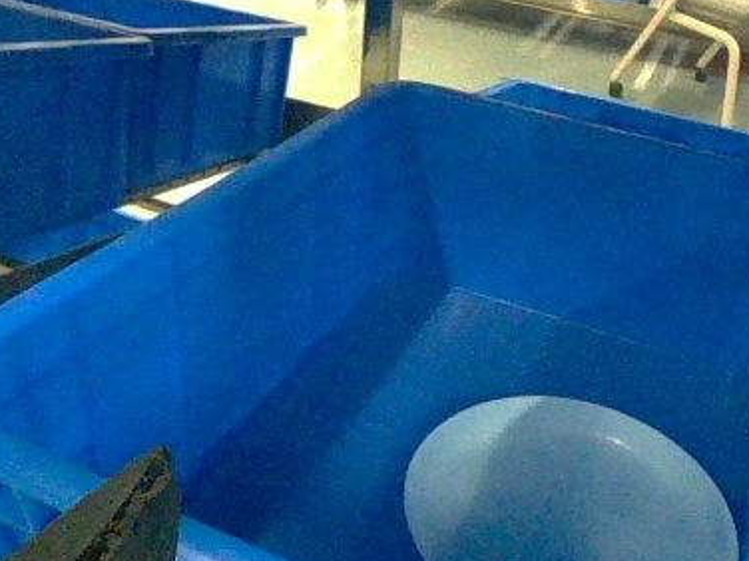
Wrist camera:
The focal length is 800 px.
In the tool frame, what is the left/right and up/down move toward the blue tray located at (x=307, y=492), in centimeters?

8.8 to the left, 25.8 down

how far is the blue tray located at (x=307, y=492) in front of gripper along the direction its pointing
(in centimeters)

26.6

